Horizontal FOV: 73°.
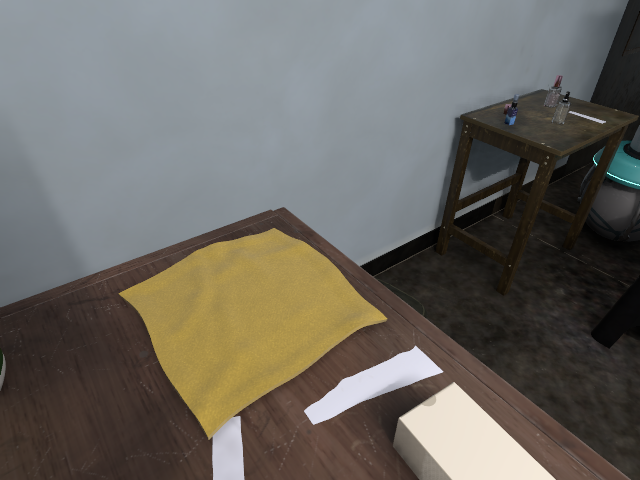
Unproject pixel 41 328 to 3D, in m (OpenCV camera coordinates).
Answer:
(-0.267, 0.085, 0.417)

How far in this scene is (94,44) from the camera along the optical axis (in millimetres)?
791

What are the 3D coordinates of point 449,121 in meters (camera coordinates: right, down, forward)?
(0.464, -0.424, 1.558)

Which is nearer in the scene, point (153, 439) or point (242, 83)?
point (153, 439)

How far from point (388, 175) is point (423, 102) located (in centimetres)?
26.0

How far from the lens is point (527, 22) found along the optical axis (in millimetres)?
1554

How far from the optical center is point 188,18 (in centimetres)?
86.5

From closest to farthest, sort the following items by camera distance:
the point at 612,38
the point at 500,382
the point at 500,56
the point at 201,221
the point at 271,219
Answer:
the point at 500,382, the point at 271,219, the point at 201,221, the point at 500,56, the point at 612,38

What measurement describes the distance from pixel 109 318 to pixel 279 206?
853 millimetres

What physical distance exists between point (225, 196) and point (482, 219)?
1399mm

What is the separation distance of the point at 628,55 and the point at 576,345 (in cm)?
165.1

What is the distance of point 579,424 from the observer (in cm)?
123.3

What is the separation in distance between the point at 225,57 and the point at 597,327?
4.744 feet

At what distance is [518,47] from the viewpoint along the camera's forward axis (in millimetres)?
1595

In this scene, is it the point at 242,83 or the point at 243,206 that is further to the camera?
the point at 243,206

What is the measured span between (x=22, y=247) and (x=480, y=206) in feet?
5.812

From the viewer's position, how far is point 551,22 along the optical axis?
1.646 metres

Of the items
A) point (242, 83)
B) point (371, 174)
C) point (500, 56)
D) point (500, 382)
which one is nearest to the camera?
point (500, 382)

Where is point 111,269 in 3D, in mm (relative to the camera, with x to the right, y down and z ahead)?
(-234, 33, 488)

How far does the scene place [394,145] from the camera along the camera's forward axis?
1438 millimetres

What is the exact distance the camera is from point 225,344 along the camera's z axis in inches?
15.68

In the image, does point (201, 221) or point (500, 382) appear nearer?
point (500, 382)

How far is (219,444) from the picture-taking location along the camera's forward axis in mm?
327
